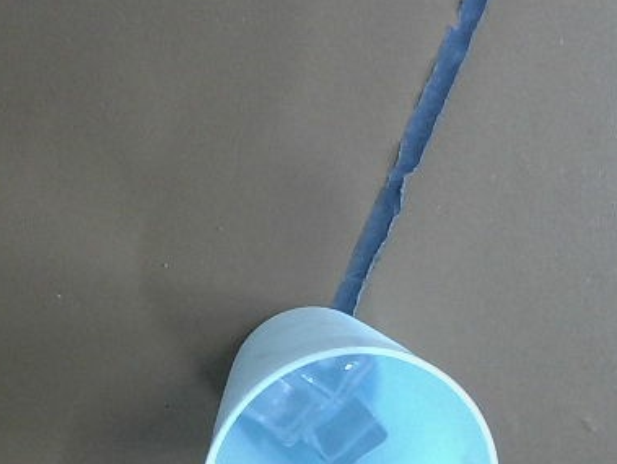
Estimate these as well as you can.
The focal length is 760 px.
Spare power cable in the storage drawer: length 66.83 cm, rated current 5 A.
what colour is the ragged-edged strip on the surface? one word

Blue

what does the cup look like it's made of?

Looks like plastic

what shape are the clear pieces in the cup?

Roughly cubes

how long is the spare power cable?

The spare power cable is 66.83 cm long.

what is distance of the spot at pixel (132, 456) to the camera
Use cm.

27.5 centimetres.

